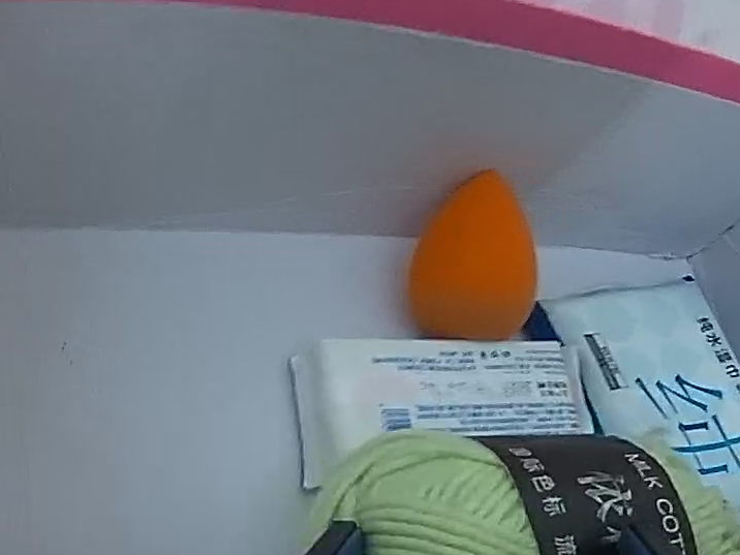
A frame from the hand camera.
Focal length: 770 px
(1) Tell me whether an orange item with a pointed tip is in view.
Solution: Yes, there is an orange item with a pointed tip.
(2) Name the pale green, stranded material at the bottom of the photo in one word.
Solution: Yarn
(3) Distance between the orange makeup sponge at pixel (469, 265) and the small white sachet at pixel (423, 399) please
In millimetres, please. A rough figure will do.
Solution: About 44 mm, straight-line.
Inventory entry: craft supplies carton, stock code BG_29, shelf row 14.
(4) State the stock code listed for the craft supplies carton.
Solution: The stock code is BG_29.
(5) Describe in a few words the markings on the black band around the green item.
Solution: White Chinese and English lettering
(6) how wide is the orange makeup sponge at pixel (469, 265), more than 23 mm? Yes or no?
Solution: yes
